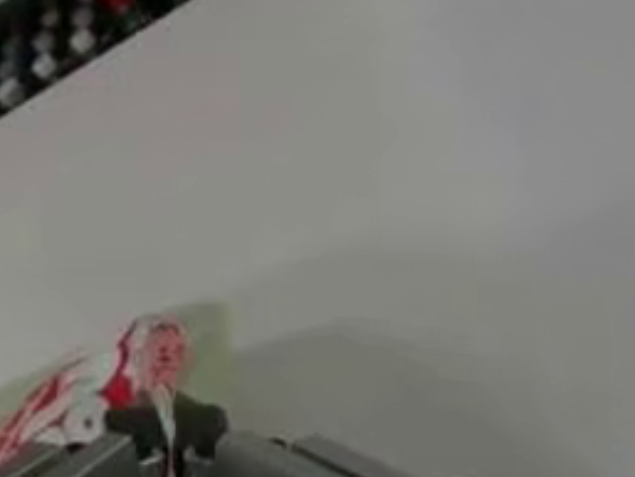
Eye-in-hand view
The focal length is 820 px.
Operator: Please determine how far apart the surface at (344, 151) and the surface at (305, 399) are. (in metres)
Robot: 0.110 m.
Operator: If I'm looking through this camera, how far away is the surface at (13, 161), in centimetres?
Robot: 47.6 cm.
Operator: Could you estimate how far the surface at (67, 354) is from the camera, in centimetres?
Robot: 34.5 cm.
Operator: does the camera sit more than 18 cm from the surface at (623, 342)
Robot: Yes.
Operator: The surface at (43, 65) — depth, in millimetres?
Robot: 1079 mm.
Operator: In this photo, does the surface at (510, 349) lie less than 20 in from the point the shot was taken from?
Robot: Yes.
